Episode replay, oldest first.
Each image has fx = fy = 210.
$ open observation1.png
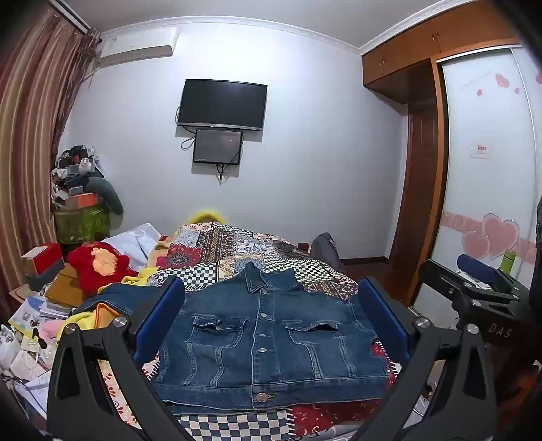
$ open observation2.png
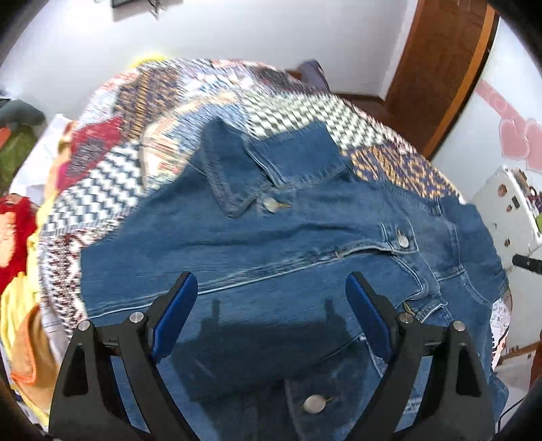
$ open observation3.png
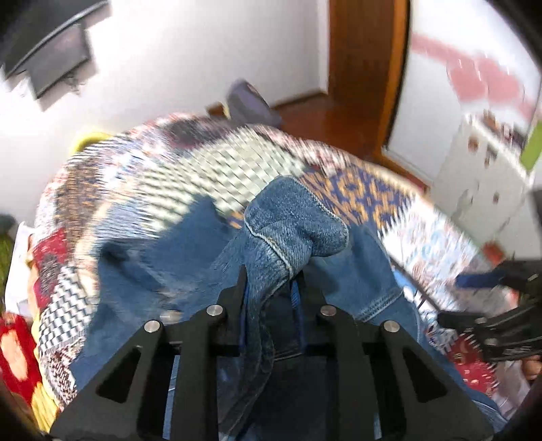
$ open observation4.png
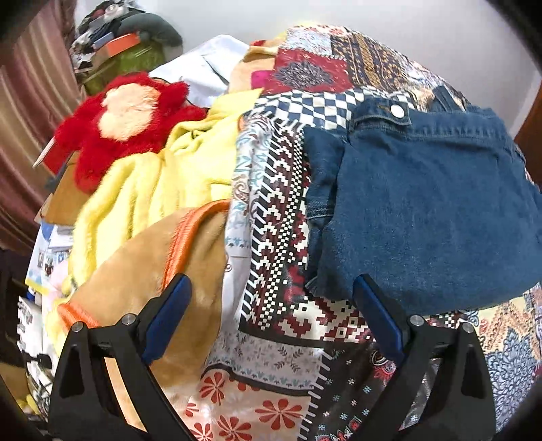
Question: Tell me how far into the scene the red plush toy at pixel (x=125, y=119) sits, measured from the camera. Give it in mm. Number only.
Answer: 256

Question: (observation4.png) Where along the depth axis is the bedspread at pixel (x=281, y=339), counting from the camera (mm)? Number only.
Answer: 151

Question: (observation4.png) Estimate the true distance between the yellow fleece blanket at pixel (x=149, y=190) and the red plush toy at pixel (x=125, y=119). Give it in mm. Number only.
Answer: 226

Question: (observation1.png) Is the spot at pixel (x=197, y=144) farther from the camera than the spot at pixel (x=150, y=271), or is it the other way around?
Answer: spot at pixel (x=197, y=144)

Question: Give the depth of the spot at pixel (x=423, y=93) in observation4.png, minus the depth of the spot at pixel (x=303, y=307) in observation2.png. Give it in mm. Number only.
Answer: 55

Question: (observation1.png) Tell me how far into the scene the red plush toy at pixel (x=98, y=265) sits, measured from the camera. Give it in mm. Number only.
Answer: 576

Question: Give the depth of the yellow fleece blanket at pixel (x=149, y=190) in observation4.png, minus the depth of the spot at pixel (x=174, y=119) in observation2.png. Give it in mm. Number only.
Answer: -136

